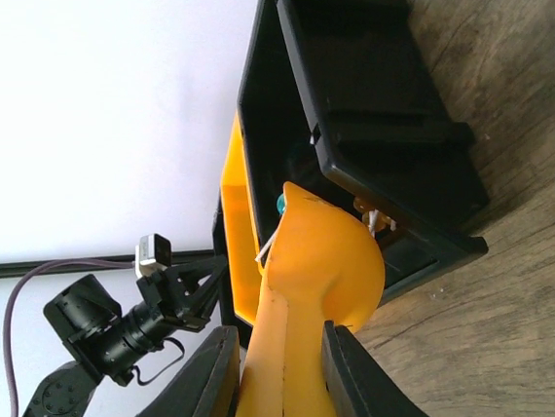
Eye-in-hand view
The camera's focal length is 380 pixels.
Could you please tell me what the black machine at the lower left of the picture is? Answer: A robot arm
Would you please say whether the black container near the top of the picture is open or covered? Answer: Open
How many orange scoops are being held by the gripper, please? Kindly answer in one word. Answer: One
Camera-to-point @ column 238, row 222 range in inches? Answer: about 14.7 in
